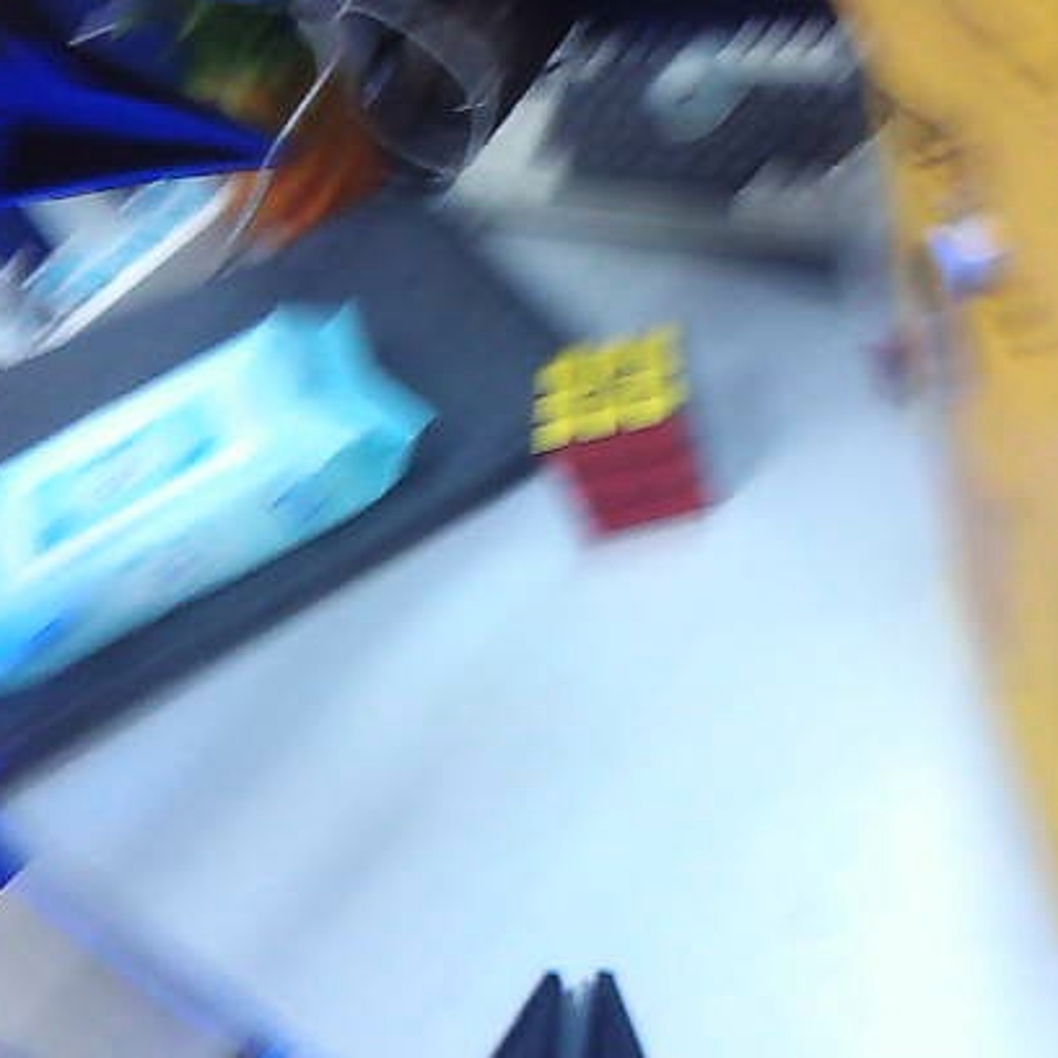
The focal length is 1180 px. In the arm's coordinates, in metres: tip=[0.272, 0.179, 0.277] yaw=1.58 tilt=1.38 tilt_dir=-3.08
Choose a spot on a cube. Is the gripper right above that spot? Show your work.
Cube: at (623, 426)
Going straight down, the gripper lands: below the picture
Error right in the picture ≈ -0.070 m
Error up in the picture ≈ 0.325 m
Picture right, in the arm's axes = (cos(yaw), sin(yaw)) = (cos(1.58), sin(1.58)) = (-0.009, 1.000)
Picture up, in the arm's axes = (-sin(yaw), cos(yaw)) = (-1.000, -0.009)
Move = error right × picture right + error up × picture up = -0.070 × (-0.009, 1.000) + 0.325 × (-1.000, -0.009) = (-0.324, -0.073) m
Goal = tip + move = (0.272, 0.179) + (-0.324, -0.073) = (-0.052, 0.106) m
Distance to move = √((-0.324)² + (-0.073)²) = 0.332 m
Lined up (within 0.02 m)? 0.332 ≥ 0.02, so no
